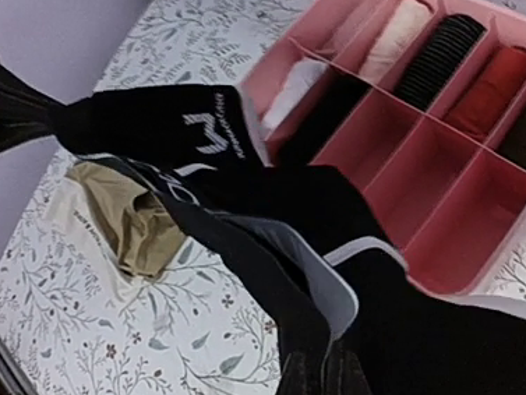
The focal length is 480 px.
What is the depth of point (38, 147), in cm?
77.1
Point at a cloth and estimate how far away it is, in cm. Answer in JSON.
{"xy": [409, 17], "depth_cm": 45.7}
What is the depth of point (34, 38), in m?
0.73
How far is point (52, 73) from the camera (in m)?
0.77
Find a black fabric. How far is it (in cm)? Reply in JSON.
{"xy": [341, 95], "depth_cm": 44.8}
